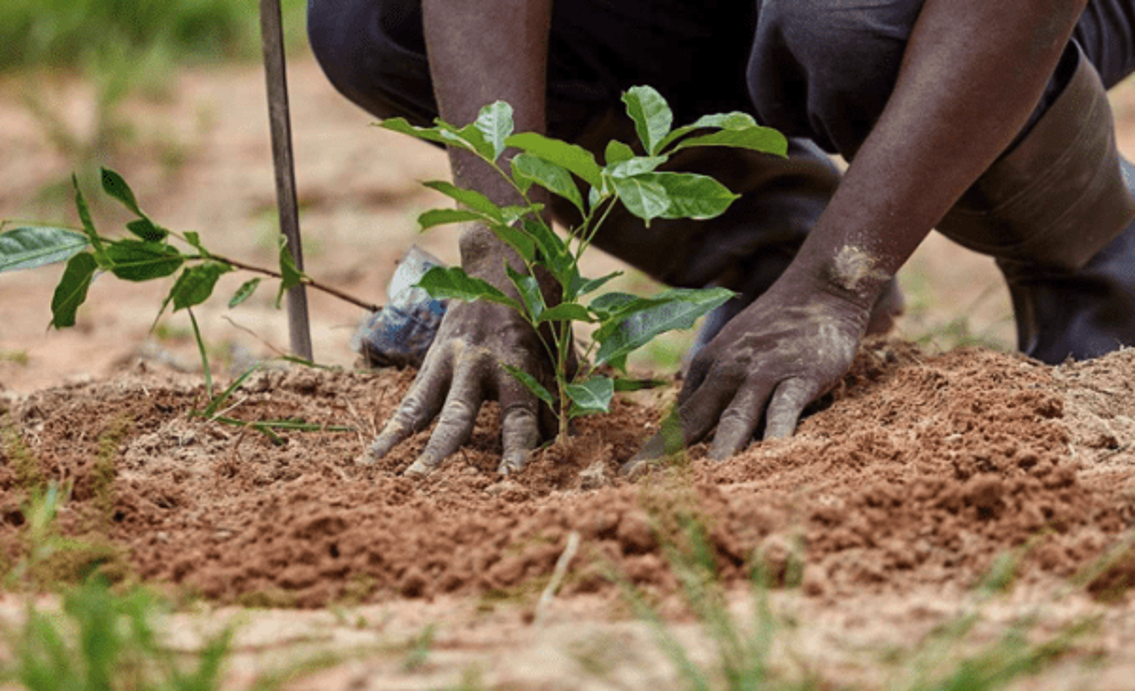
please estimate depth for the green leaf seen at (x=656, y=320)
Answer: 127.2 centimeters
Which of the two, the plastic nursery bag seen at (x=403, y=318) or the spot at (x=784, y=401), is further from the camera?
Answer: the plastic nursery bag seen at (x=403, y=318)
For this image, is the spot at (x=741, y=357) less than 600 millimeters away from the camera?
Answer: no
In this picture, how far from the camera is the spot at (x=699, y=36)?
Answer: 165.0 centimeters
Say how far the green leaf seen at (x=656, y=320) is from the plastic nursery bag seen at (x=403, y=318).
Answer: 32.9 centimeters
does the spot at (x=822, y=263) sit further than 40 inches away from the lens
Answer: yes
